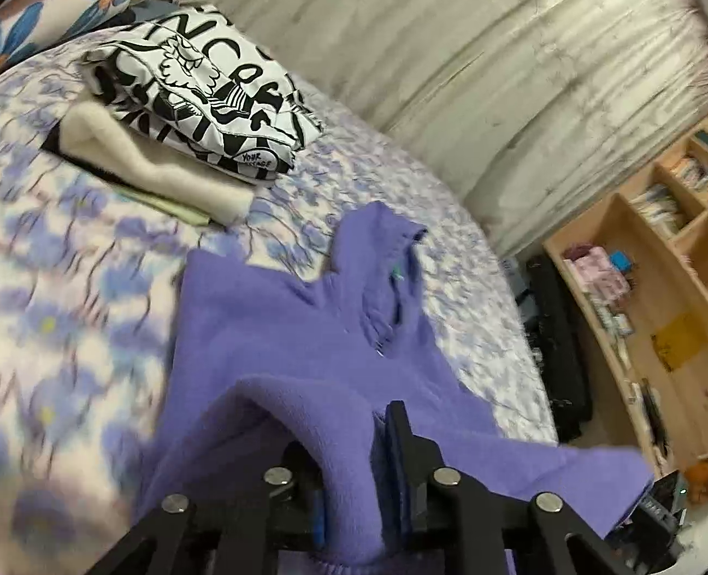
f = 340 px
Let me know the depth of the spot at (146, 395). Report lengths in cm. No need to be exact. Number only. Answer: 21
What's the distance from my viewpoint to the spot at (406, 123), in cm? No need to be exact. Number only. Answer: 128
Which lies at the greater depth: the spot at (384, 124) or the spot at (308, 350)? Answer: spot at (384, 124)
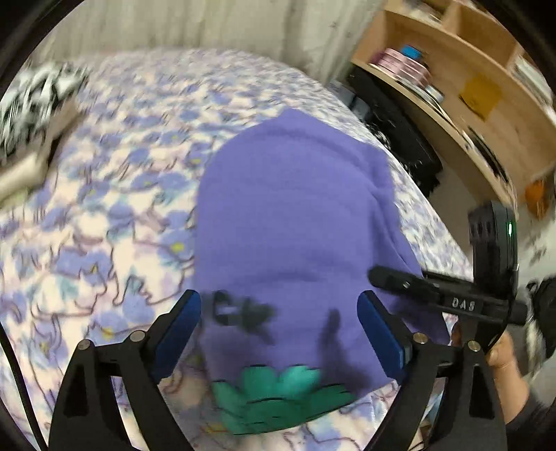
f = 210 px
Let me know the depth of the spot at (170, 129). Report lengths in cm. No need to be exact. Number only. Answer: 32
What's the distance from my viewpoint to the spot at (178, 139), in cm? No need to be exact. Number only. Answer: 31
Which lies at the greater depth: the spot at (141, 235) or the spot at (103, 306)? Answer: spot at (141, 235)
